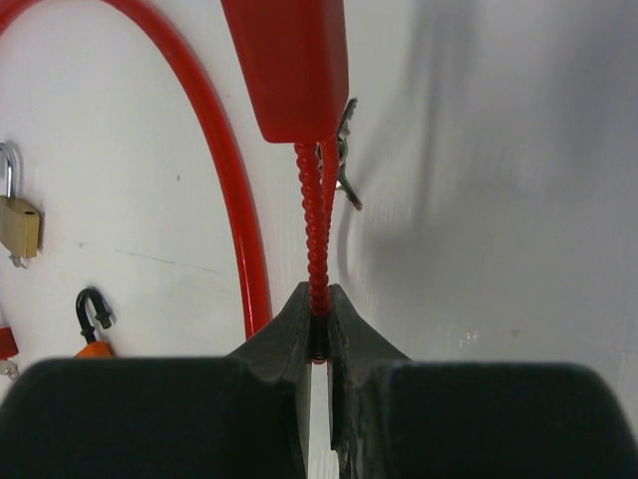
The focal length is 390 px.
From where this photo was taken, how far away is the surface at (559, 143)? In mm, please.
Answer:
141 millimetres
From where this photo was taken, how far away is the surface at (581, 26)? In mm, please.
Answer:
132 millimetres
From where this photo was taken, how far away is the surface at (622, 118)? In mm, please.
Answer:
131 millimetres
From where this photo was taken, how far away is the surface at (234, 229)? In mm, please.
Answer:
211 millimetres
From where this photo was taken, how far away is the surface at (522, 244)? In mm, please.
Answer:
152 millimetres
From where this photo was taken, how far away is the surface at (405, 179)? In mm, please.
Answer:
171 millimetres
